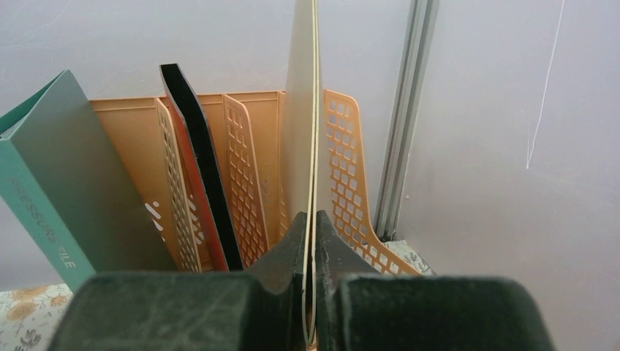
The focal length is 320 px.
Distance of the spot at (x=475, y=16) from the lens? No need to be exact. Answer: The camera sees the spot at (x=475, y=16) at a depth of 16 inches.
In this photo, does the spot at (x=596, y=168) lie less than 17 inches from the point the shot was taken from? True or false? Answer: True.
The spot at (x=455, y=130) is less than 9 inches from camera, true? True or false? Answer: False.
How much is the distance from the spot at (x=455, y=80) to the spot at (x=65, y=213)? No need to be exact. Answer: The distance of the spot at (x=455, y=80) from the spot at (x=65, y=213) is about 18 inches.
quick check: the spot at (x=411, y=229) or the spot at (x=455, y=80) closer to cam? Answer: Between the spot at (x=411, y=229) and the spot at (x=455, y=80), the one that comes first in depth is the spot at (x=455, y=80).
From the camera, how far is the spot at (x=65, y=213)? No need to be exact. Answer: The camera sees the spot at (x=65, y=213) at a depth of 6 inches.
